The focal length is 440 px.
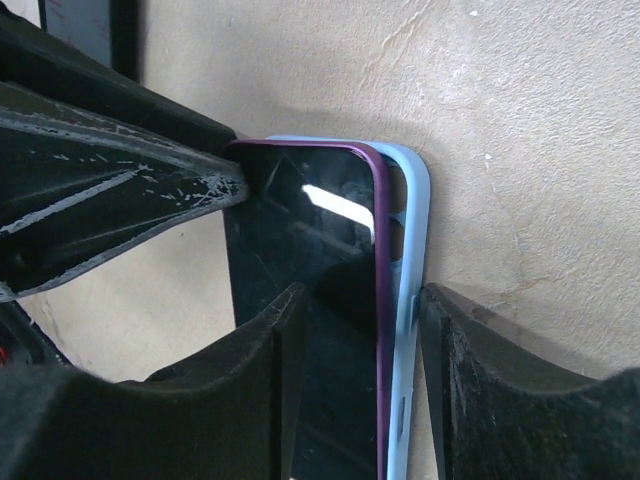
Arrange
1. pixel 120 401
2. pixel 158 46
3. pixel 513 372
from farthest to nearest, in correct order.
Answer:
pixel 158 46 → pixel 513 372 → pixel 120 401

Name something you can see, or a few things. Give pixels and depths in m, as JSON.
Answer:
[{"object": "light blue phone case", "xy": [414, 249], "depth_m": 0.135}]

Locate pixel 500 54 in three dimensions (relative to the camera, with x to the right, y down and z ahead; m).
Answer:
(0.051, -0.052, 0.118)

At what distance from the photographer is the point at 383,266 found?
0.446ft

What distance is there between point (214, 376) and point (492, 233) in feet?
0.31

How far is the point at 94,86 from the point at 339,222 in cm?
9.0

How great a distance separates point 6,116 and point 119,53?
12.0cm

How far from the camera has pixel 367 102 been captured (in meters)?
0.15

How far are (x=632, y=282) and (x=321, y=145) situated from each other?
9.7cm

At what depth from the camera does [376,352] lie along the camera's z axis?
0.14 metres

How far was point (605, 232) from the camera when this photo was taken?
4.28 inches

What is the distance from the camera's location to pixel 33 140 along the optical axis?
126 mm

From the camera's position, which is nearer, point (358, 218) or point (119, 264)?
point (358, 218)

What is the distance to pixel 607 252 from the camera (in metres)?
0.11

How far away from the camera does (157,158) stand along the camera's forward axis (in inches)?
5.48

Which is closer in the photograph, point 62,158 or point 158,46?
point 62,158

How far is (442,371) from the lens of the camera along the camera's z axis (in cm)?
9.7

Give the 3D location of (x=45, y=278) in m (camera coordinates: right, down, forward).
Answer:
(-0.087, 0.012, 0.148)
